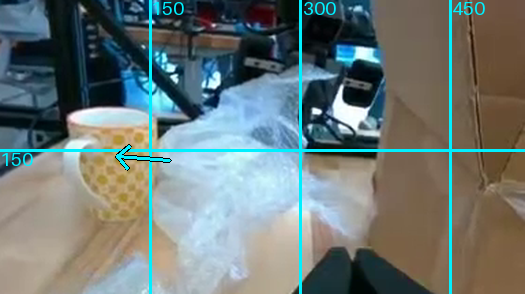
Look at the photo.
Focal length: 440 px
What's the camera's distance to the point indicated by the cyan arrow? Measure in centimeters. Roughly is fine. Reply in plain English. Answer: About 41cm.
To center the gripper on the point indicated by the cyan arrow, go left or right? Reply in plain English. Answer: I'd say left.
